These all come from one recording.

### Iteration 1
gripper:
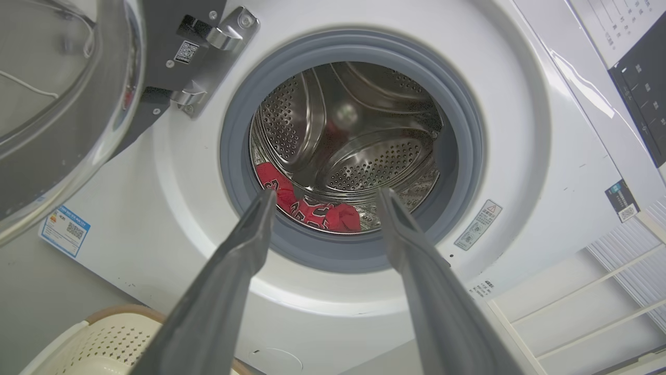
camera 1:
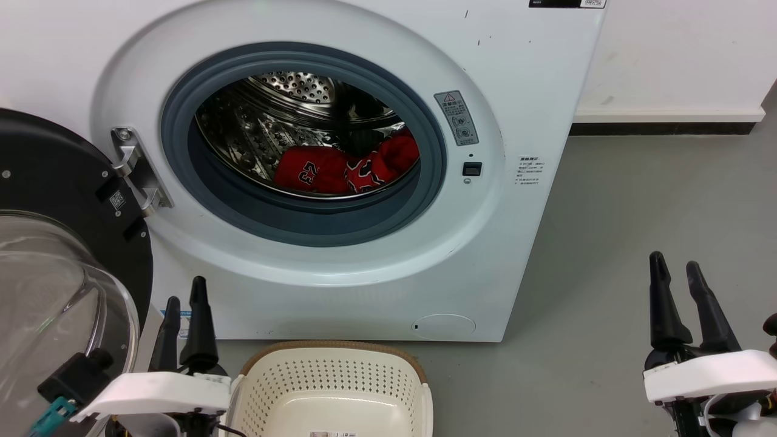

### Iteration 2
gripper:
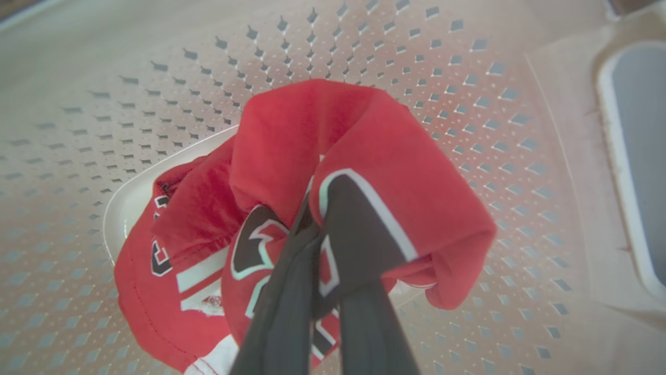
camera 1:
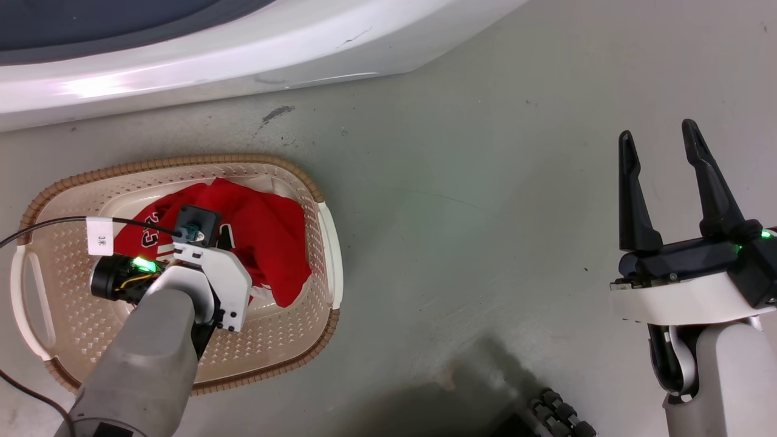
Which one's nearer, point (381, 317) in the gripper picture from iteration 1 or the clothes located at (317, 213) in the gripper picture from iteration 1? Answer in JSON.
{"answer": "point (381, 317) in the gripper picture from iteration 1"}
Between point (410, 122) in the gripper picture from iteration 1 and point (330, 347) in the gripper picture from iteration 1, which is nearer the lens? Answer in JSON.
{"answer": "point (330, 347) in the gripper picture from iteration 1"}
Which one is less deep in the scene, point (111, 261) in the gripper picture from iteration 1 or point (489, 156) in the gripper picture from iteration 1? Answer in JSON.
{"answer": "point (489, 156) in the gripper picture from iteration 1"}
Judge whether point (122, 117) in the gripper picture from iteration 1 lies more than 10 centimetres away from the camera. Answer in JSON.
{"answer": true}
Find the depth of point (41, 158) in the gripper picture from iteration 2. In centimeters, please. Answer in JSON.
{"answer_cm": 12}
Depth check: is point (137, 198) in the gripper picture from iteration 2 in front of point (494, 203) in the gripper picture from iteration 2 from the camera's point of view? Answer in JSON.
{"answer": false}
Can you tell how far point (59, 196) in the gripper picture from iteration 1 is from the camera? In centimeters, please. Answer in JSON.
{"answer_cm": 15}
